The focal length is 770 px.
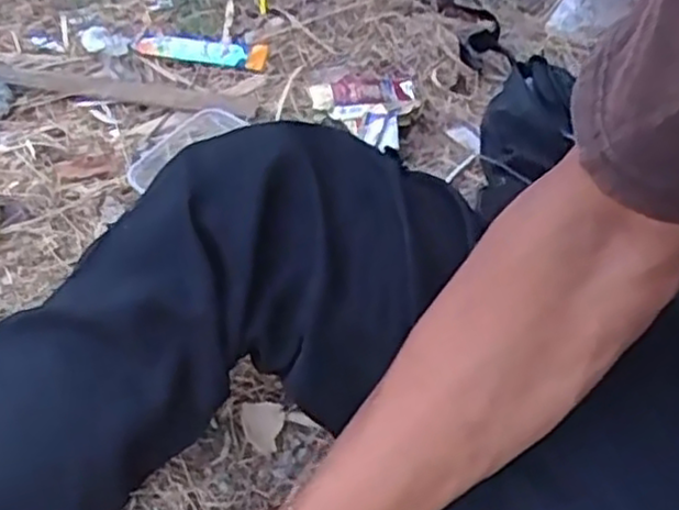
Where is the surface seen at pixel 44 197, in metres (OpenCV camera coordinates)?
(-0.255, -0.050, 0.645)

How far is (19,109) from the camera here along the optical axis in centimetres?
73.6

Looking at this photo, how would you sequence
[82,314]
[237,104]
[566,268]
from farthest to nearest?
1. [237,104]
2. [82,314]
3. [566,268]

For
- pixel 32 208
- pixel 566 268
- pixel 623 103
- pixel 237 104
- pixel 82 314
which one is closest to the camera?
pixel 623 103

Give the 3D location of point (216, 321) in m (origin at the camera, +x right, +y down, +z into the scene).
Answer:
(-0.066, 0.036, 0.410)

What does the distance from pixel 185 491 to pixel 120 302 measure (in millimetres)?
143

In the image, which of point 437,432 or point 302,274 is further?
point 302,274

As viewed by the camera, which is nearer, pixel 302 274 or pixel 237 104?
pixel 302 274

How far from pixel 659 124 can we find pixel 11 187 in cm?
54.0

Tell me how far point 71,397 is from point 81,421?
14mm

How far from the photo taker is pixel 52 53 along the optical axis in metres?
0.81

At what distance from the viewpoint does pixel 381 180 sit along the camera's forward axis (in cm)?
43.1

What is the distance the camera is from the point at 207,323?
0.41m

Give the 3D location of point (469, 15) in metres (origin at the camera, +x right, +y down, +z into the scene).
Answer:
(0.138, -0.257, 0.860)

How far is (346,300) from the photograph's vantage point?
41.3 cm

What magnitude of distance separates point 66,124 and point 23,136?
0.04 metres

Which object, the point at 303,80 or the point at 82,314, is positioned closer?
the point at 82,314

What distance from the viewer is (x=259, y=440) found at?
502 mm

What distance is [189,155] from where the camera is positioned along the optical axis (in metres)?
0.45

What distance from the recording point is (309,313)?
16.24 inches

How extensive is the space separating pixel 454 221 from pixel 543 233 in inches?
3.91

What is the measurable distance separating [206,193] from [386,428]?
0.16m

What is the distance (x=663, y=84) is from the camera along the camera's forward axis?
11.51 inches
